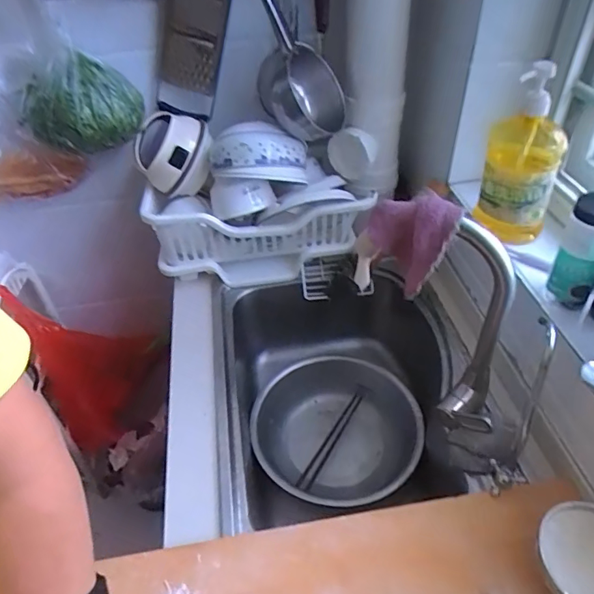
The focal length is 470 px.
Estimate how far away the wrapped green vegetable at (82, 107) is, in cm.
85.4
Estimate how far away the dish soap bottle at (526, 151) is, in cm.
67.8
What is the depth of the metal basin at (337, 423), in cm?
88.9
